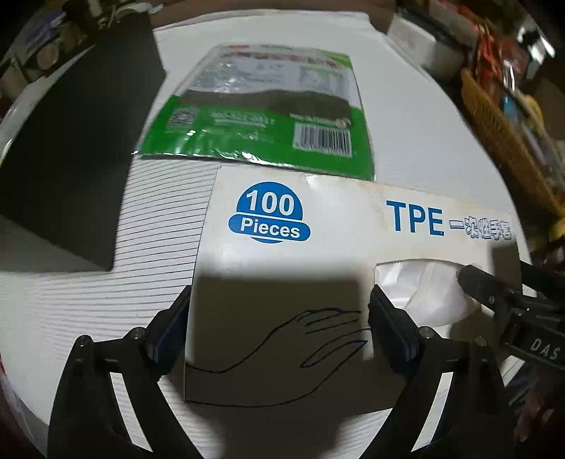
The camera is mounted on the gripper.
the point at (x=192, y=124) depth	0.19 m
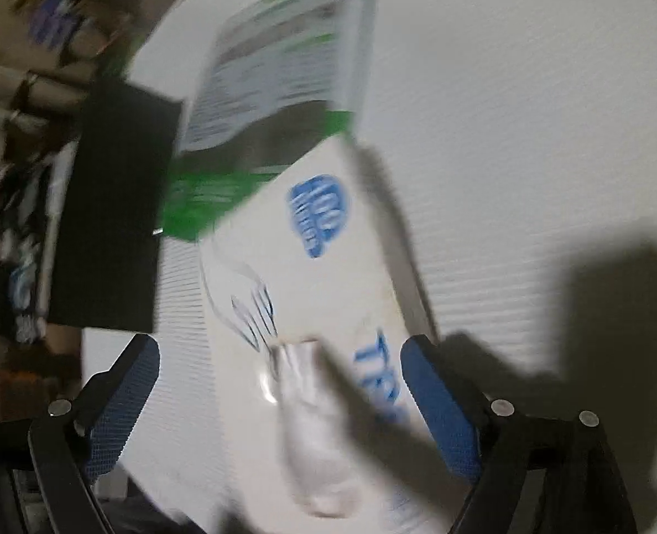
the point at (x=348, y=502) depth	0.14 m
